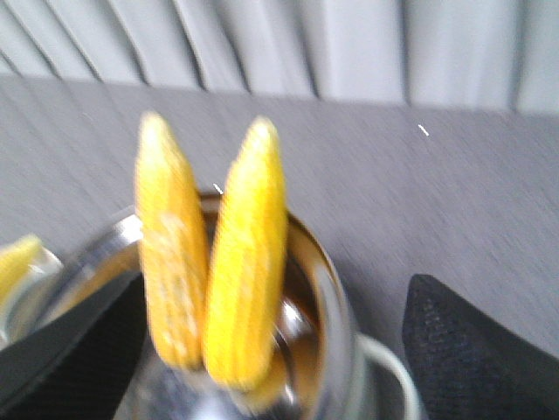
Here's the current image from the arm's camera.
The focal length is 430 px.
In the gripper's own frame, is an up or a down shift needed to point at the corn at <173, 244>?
It's down in the gripper's frame.
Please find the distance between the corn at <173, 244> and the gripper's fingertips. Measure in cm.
That's about 21 cm.
